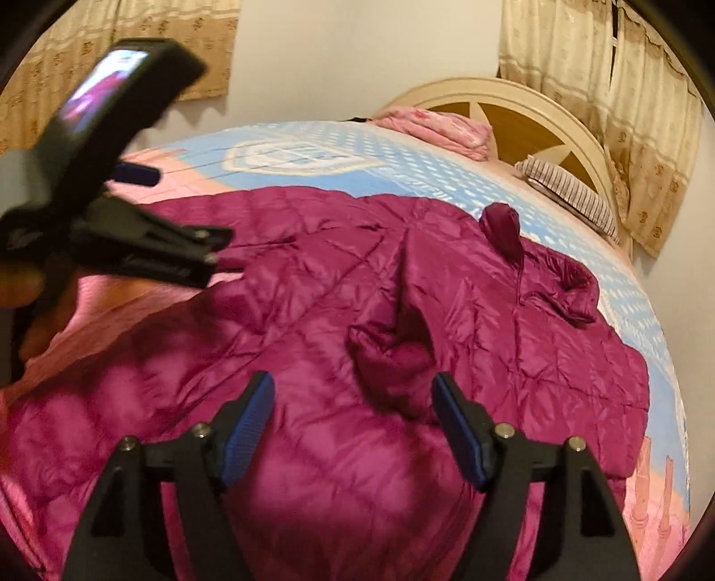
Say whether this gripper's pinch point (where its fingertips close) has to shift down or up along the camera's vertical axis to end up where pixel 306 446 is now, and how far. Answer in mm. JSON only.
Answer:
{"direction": "down", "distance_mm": 35}

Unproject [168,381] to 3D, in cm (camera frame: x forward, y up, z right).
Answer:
(12.6, -4.4, -10.3)

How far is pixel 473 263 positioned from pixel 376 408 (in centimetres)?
22.0

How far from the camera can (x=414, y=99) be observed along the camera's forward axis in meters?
1.389

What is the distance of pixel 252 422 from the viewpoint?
0.088m

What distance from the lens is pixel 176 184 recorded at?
14.26 inches

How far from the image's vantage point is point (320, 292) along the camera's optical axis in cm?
19.9

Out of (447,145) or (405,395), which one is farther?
(447,145)

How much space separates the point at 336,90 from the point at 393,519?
239.1 centimetres

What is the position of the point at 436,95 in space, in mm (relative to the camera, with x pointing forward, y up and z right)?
(1286, 1300, 531)

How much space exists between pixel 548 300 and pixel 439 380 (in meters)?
0.279

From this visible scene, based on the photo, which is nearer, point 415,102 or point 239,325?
point 239,325

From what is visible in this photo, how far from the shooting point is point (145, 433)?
0.104 m

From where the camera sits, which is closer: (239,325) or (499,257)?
(239,325)

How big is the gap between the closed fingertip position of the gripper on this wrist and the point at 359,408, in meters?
0.027

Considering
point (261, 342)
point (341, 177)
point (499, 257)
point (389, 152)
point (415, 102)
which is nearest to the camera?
point (261, 342)

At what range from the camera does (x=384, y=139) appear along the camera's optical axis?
877 millimetres

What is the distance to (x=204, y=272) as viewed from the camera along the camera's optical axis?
11.7cm

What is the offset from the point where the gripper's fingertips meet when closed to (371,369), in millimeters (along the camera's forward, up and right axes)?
(25, -1, 11)

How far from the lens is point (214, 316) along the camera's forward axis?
0.533 feet

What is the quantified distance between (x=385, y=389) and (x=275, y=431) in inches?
2.55

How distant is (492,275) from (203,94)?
165.8cm

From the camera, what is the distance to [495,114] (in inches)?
44.76

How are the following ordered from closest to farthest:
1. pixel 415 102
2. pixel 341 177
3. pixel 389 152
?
pixel 341 177 → pixel 389 152 → pixel 415 102

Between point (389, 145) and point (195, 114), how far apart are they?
1.216 m

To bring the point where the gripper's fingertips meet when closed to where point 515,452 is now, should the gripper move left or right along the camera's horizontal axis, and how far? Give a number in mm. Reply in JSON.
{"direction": "right", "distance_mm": 46}

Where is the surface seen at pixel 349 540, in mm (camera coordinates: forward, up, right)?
(92, -110, -1)
